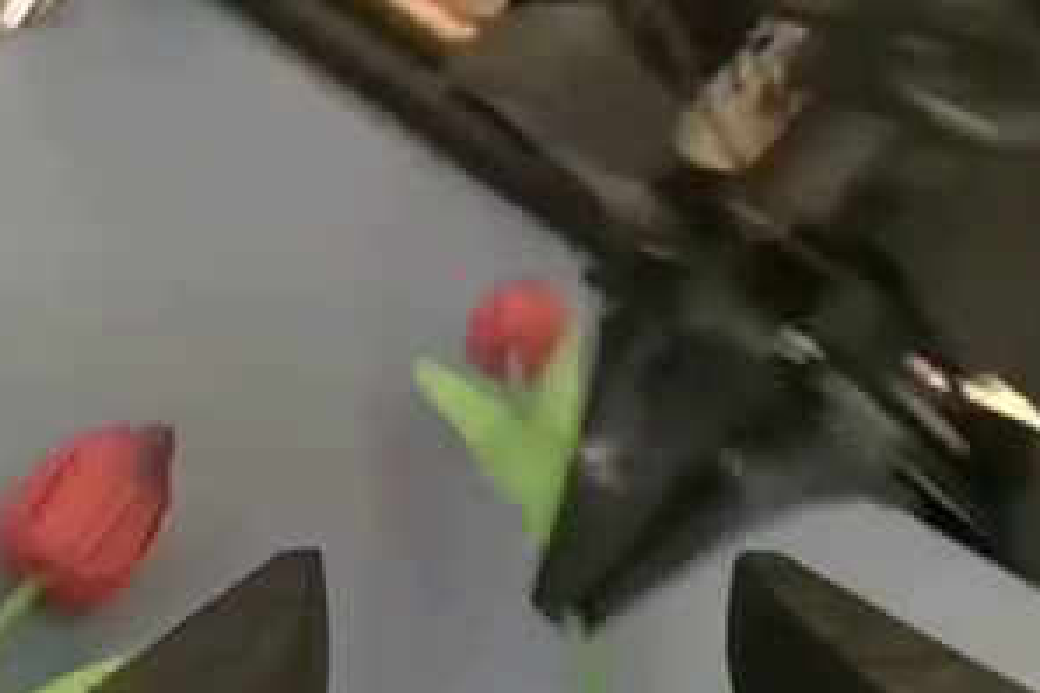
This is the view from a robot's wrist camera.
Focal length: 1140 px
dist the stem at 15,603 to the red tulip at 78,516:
1.2 inches.
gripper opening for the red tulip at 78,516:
1.3 inches.
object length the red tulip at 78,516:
1.9 inches.
